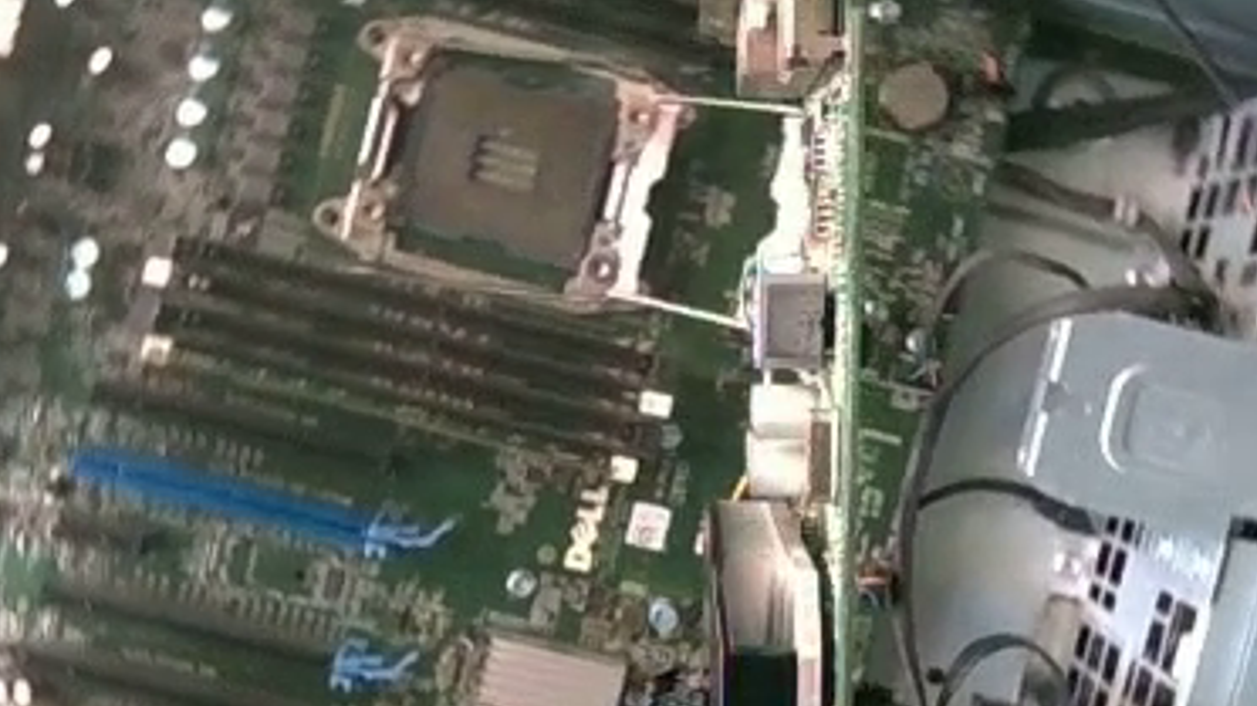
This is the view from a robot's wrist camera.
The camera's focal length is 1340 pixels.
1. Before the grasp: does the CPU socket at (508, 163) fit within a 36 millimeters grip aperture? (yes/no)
no
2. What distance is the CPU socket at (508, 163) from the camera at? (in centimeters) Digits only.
39.8
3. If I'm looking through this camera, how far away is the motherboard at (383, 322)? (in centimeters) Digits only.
39.7
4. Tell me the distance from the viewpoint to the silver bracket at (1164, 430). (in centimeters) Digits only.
32.7
